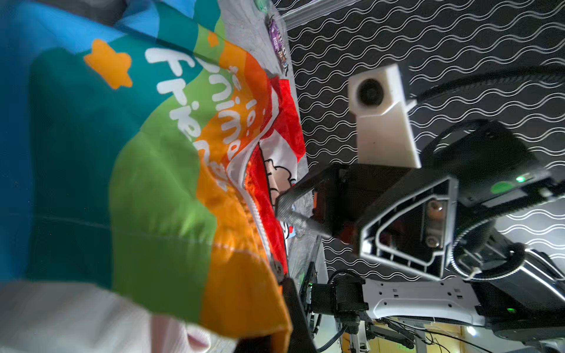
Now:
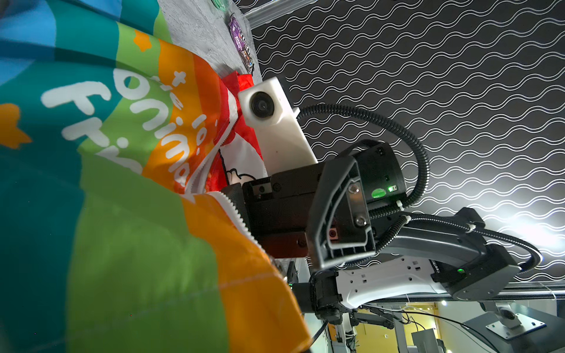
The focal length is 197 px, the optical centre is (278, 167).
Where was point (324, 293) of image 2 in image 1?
[346, 298]
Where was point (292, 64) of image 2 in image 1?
[325, 66]
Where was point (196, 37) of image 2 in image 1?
[241, 37]
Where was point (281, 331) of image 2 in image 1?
on the gripper
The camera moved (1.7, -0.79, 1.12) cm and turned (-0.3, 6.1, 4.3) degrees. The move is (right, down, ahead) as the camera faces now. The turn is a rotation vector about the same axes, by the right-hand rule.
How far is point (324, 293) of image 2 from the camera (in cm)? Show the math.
Match in image 1: (346, 298)
Lens distortion: small, but non-square pixels can throw off triangulation
Depth ≈ 44.3 cm
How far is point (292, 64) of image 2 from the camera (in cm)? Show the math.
Match in image 1: (325, 66)
Lens distortion: small, but non-square pixels can throw off triangulation
Depth ≈ 67.9 cm
